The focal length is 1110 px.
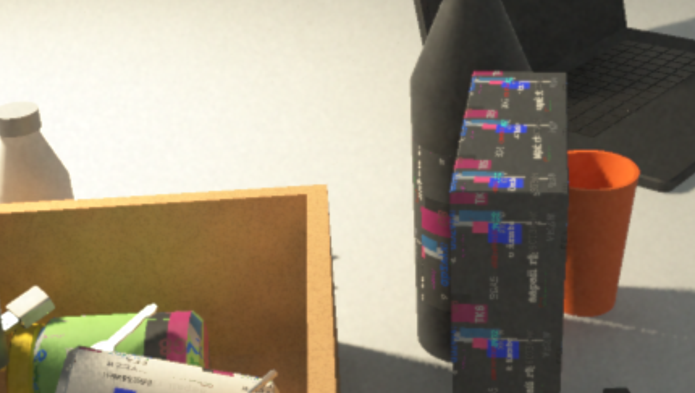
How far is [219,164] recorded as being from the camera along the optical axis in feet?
3.42

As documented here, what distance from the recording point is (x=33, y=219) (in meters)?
0.70

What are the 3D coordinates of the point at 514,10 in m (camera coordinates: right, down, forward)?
(0.173, -0.192, 1.146)

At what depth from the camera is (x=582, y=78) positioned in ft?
3.80

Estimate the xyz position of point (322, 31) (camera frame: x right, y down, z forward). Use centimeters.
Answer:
(-3.1, -20.5, 139.0)

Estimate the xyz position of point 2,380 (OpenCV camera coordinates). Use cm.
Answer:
(-22.7, 12.2, 73.8)

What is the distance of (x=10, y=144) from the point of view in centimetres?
72.5

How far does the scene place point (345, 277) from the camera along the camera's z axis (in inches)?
33.09

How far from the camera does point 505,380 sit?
538 mm

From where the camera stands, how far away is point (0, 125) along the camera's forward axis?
0.72 m

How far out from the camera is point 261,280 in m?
0.72

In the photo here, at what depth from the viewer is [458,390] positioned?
0.55 meters
